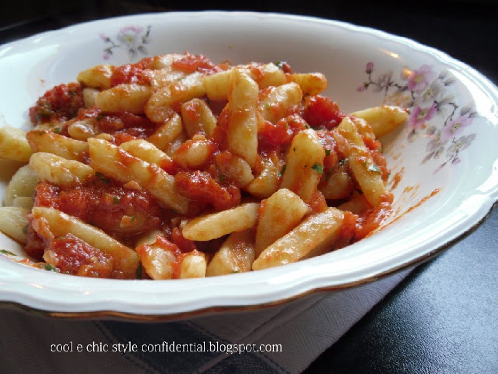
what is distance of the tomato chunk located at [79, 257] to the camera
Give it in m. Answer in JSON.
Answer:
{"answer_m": 0.265}
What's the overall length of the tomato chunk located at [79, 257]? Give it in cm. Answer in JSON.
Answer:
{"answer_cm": 2.6}
